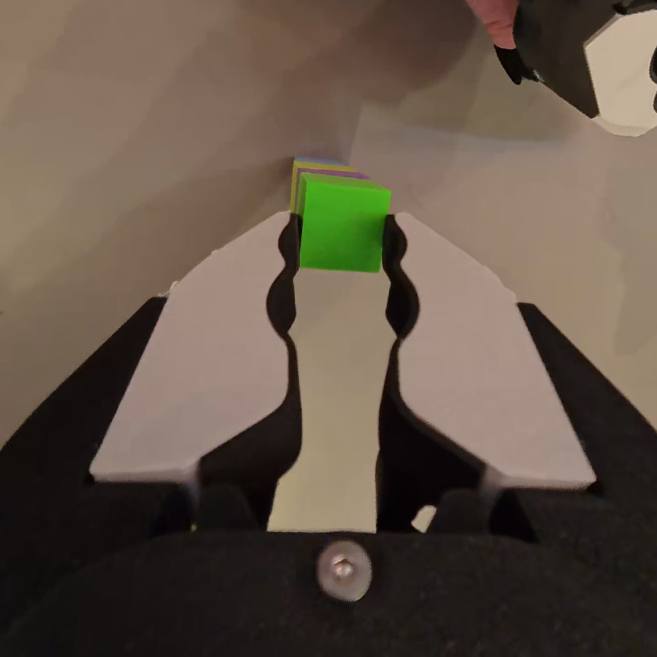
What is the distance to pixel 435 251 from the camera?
10.6 centimetres

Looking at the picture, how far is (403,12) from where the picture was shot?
19.3 cm

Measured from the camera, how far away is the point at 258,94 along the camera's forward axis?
0.203 m

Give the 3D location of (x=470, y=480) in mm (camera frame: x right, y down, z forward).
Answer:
(20, 20, 68)

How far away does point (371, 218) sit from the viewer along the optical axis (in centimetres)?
13.1

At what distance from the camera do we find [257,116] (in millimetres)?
207

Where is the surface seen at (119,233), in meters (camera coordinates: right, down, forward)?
(-0.103, -0.049, 0.225)

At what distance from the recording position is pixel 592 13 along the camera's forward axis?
0.398ft

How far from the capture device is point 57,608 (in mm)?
52

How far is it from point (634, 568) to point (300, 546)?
0.039 m

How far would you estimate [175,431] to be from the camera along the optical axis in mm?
72

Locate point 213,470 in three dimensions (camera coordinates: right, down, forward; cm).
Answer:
(-1.6, 1.9, 6.8)

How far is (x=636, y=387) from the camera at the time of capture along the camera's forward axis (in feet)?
0.982
